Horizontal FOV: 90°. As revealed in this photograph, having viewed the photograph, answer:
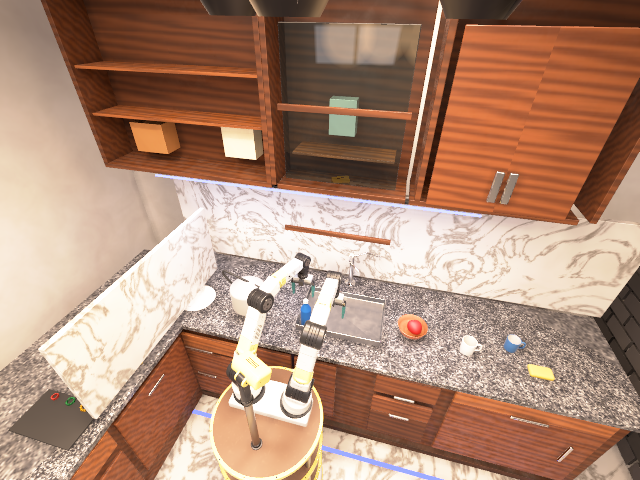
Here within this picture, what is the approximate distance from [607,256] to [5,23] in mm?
4037

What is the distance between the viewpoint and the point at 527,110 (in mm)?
1335

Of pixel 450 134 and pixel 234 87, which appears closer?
pixel 450 134

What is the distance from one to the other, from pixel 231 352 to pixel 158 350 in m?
0.46

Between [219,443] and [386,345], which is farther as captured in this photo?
[386,345]

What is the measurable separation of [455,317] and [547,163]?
118.5 cm

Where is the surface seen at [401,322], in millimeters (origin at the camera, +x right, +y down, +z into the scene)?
(545, 552, 2142)

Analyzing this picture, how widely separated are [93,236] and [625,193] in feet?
14.03

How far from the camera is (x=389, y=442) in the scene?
7.729 ft

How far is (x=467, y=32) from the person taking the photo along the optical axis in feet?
4.07

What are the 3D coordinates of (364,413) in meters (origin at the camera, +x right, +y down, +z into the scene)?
(0.317, 1.237, 2.284)

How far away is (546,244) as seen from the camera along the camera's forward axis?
1.97 meters

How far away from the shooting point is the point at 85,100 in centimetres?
185.6

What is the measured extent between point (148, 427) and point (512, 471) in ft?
7.98

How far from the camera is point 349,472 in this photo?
87.79 inches

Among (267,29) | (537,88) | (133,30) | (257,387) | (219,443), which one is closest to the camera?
(257,387)

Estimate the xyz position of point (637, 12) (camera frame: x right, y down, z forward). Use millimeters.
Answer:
(1254, -898, 1265)

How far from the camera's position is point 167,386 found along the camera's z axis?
2.13 meters

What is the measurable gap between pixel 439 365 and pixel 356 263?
0.88m

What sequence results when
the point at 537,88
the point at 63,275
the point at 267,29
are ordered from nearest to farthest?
the point at 537,88 < the point at 267,29 < the point at 63,275

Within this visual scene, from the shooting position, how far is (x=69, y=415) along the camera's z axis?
1631 mm

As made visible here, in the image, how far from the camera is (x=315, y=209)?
2240 mm

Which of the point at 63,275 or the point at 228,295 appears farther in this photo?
the point at 63,275
